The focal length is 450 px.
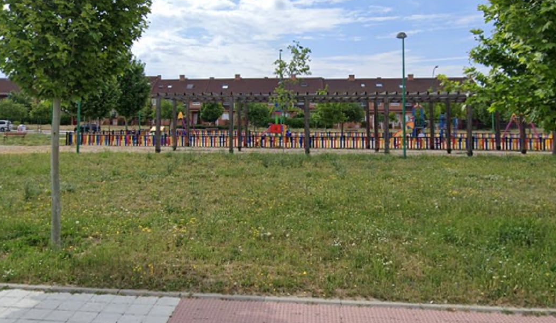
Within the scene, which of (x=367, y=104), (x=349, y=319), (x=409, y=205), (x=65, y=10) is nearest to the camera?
(x=349, y=319)

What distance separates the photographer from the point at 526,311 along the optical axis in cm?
438

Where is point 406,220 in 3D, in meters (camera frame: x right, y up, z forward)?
(2.32, -1.03, 7.92)

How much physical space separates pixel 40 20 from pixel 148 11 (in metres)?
1.30

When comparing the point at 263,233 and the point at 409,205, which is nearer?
the point at 263,233

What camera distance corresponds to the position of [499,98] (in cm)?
572

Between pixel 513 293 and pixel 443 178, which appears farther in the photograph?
pixel 443 178

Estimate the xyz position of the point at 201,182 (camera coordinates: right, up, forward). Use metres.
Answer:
(-1.93, -0.49, 13.09)

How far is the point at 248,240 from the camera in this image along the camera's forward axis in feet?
23.2

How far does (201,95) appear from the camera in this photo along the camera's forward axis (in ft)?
84.3

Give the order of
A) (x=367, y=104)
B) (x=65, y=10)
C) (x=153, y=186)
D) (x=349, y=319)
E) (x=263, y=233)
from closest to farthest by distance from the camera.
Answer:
(x=349, y=319), (x=65, y=10), (x=263, y=233), (x=153, y=186), (x=367, y=104)

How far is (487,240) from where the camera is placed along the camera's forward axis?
21.0 ft

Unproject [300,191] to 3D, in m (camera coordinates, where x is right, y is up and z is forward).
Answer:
(0.65, -0.67, 11.16)

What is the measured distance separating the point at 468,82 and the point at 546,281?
2.88 m

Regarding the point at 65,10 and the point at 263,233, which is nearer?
the point at 65,10

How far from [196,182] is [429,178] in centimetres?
666

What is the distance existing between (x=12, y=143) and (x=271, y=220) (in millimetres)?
30834

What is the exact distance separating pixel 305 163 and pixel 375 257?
1122 centimetres

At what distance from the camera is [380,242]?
668cm

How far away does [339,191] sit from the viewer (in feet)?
36.0

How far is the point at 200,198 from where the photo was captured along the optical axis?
1068 cm

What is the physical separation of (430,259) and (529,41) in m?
3.09

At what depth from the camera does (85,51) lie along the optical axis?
6.01 metres
